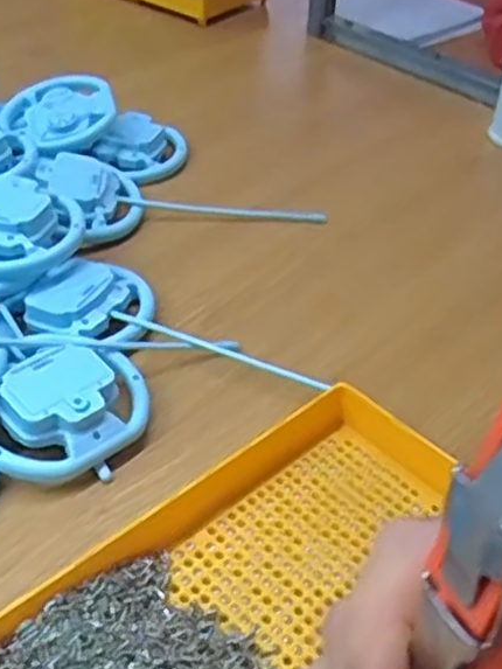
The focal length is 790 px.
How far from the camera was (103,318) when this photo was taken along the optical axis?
0.536 m

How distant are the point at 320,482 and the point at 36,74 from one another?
699 millimetres

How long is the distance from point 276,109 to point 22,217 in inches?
20.41

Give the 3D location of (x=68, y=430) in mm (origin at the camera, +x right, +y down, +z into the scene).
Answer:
(-102, 54, 448)

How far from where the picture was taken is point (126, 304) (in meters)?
0.556

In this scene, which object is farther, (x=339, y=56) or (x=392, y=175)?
(x=339, y=56)

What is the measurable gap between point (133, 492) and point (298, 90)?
0.672 metres

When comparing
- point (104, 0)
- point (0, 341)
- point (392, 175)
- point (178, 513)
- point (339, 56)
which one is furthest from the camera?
point (104, 0)

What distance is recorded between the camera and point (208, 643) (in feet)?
1.138

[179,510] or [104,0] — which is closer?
[179,510]

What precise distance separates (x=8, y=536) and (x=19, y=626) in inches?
3.25

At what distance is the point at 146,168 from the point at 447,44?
65.9cm

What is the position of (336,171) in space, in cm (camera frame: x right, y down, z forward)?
(9.2, -17.4, 85.1)

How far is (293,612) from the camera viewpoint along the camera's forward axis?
1.223 ft

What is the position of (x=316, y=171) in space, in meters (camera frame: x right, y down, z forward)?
(0.072, -0.178, 0.868)

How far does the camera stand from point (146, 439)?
0.478m

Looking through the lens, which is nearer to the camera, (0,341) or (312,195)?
(0,341)

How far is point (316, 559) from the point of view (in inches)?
15.63

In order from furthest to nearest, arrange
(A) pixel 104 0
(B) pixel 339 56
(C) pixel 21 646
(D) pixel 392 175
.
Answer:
(A) pixel 104 0 > (B) pixel 339 56 > (D) pixel 392 175 > (C) pixel 21 646

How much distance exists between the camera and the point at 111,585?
36.8 centimetres

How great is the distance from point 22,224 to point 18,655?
0.289 m

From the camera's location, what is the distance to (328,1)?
986mm

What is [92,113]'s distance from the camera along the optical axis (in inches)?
27.74
